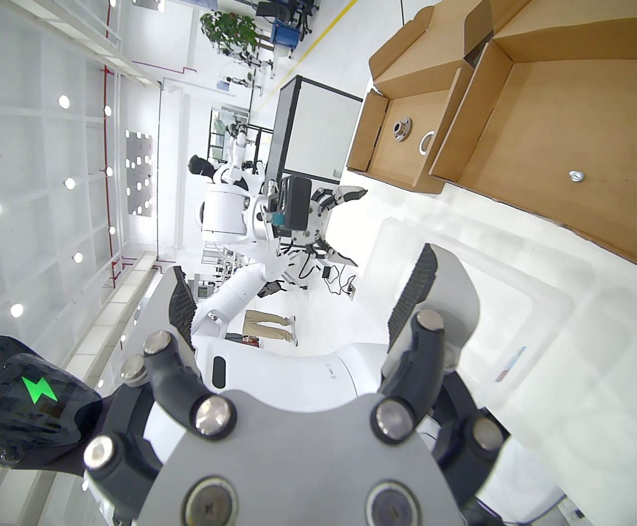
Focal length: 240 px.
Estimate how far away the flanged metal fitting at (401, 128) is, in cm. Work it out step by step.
Actual span: about 5.8 cm
Edges: (397, 140), (407, 117)
Apparent span = sqrt((407 - 397)^2 + (140 - 117)^2) = 25 px
Depth = focal length * actual span / apparent span = 240 * 5.8 / 25 = 55.7 cm
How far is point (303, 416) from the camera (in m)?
0.060
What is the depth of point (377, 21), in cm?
195.7
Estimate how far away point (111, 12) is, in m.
3.686
